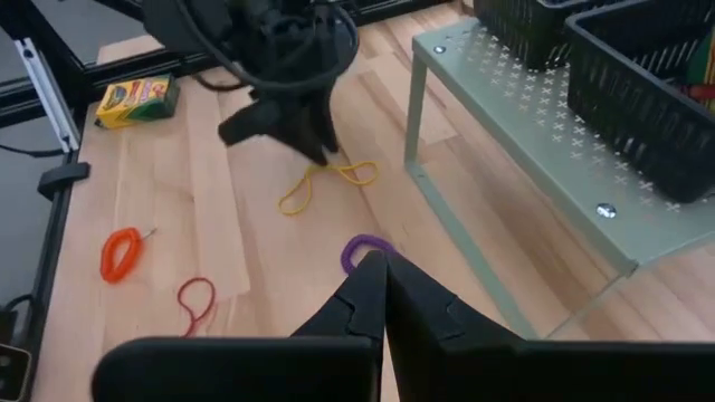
How do the surface at <427, 197> and the surface at <665, 314> compare, which is closer to the camera?
surface at <665, 314>
Can you tell how far the surface at <127, 118> is from the camera? In centimeters, please. Number only.
51.0
Tell me which of the surface at <419, 379> and the surface at <94, 189> sits nearer to the lens.
surface at <419, 379>
Depth check: which is nearer the camera, the surface at <712, 278> or the surface at <464, 102>?
surface at <464, 102>
How far is the surface at <427, 197> to the surface at <127, 118>? In centimeters, please. Number only.
43.3
Between the surface at <712, 278> and the surface at <419, 379>, how far is it? In centimeters, please. Number only.
37.1
